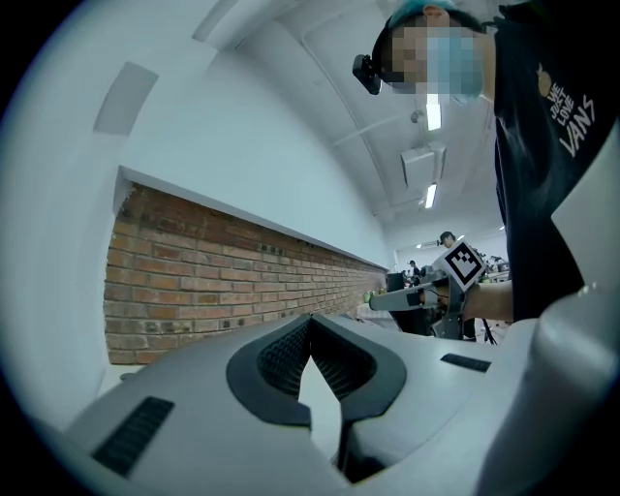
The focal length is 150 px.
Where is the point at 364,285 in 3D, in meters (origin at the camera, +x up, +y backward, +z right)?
(-0.693, -2.399, 0.925)

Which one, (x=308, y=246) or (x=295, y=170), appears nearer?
(x=295, y=170)

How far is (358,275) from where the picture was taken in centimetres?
223.5

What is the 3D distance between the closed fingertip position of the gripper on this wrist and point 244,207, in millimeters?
669

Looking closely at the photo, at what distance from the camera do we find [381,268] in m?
3.718

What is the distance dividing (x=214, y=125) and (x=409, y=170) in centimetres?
297.6

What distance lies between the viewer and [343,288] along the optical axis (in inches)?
66.37

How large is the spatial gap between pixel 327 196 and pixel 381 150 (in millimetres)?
1948

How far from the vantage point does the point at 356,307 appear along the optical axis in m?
1.923

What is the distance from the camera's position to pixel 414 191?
3333mm

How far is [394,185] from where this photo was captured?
10.795ft

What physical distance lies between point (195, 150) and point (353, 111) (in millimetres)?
2229

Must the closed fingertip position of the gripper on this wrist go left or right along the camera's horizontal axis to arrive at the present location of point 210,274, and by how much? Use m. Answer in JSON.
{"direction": "left", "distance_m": 0.472}

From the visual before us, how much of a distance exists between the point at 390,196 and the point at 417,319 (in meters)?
4.337

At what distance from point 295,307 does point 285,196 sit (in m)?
0.770

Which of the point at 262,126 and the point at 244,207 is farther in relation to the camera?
the point at 262,126

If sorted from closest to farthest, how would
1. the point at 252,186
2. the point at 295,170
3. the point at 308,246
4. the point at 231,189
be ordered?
the point at 231,189
the point at 252,186
the point at 295,170
the point at 308,246

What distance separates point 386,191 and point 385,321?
3156mm

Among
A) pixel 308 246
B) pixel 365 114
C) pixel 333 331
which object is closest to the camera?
pixel 333 331

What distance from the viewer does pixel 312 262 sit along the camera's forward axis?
127.1 centimetres

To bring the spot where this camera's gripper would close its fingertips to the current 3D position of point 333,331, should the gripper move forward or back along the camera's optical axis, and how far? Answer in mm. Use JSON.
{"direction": "back", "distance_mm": 28}

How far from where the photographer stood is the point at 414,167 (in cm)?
211.9

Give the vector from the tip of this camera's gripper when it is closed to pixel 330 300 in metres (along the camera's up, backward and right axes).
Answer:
(-0.500, -1.284, 0.186)

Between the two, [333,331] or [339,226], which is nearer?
[333,331]

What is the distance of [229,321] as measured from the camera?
23.66 inches

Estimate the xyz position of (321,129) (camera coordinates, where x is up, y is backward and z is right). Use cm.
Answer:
(177.7, -188.6, 15.0)

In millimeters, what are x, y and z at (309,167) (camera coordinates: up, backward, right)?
(738, -1278, -17)
